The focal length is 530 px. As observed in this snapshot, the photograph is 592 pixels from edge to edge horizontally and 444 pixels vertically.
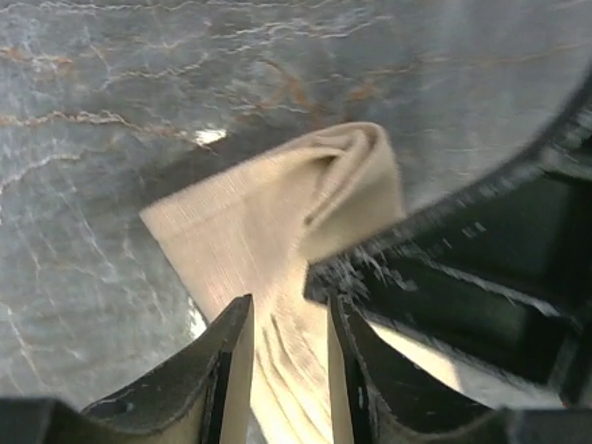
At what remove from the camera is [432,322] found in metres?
0.159

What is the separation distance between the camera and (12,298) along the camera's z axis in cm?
17.0

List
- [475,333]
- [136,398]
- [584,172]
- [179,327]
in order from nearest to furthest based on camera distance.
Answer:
[136,398], [584,172], [475,333], [179,327]

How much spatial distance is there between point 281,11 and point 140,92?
2.16 inches

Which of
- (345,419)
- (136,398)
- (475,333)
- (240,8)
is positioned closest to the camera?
(136,398)

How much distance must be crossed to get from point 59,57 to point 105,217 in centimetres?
5.1

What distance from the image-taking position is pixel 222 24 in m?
0.174

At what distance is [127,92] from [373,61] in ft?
0.296

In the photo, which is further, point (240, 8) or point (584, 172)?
point (240, 8)

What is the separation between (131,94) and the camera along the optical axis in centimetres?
16.8

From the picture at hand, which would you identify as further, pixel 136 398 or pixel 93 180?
pixel 93 180

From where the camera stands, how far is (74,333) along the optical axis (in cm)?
18.2

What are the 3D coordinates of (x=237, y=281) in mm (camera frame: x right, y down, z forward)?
(-21, 22, 191)

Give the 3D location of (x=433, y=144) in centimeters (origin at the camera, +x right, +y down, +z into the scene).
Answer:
(5.8, -3.2, 22.1)

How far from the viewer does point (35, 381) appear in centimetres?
18.1

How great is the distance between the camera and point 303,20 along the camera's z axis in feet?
0.605

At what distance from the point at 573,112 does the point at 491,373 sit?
0.074m

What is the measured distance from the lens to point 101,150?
169mm

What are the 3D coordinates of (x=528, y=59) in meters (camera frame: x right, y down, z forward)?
(0.100, -0.070, 0.229)

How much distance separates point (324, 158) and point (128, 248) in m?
0.076

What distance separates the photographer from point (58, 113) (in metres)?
0.161

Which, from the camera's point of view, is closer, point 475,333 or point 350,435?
point 350,435

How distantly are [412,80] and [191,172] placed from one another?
0.094m
